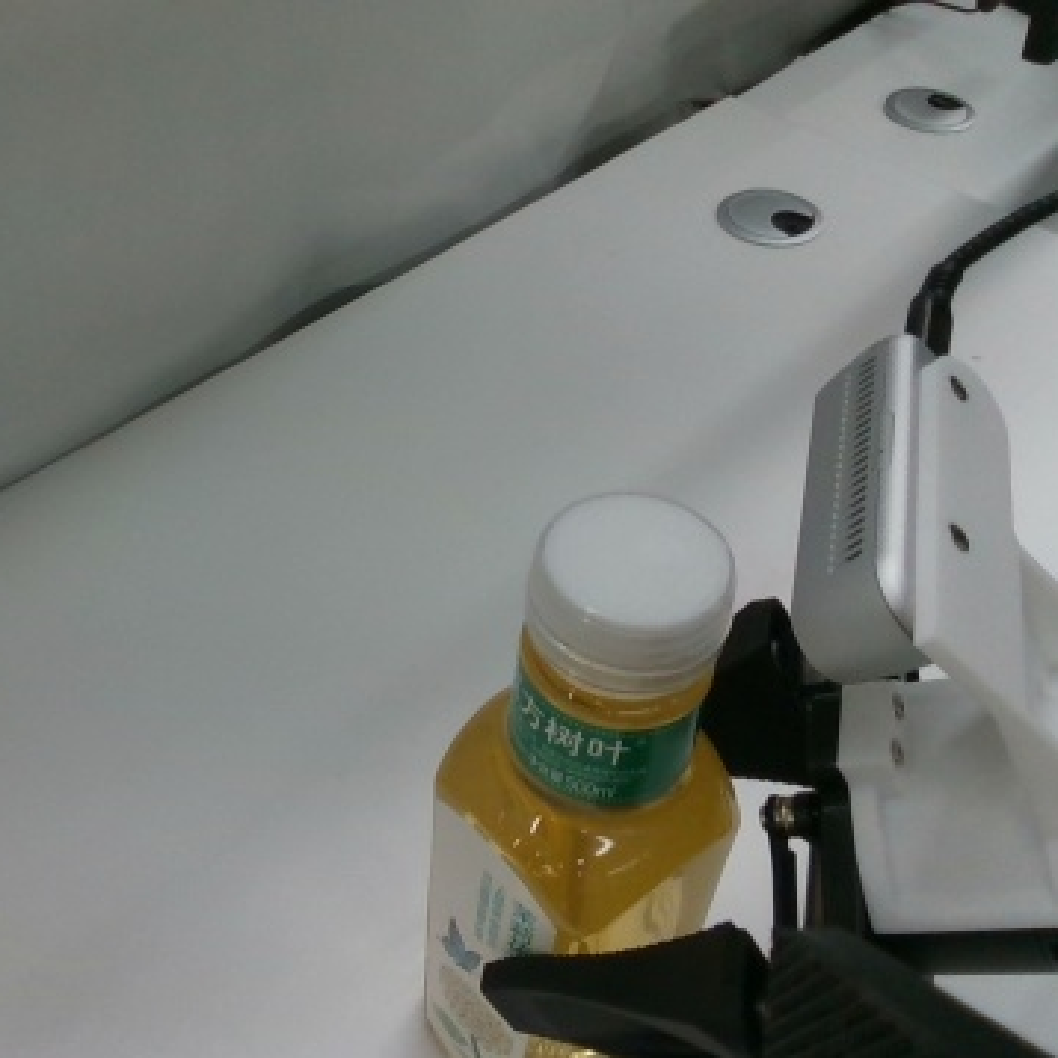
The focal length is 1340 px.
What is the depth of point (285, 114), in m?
0.56
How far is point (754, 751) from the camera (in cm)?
29.2
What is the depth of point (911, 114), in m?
0.73
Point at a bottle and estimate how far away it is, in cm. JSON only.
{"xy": [597, 816], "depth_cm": 26.0}
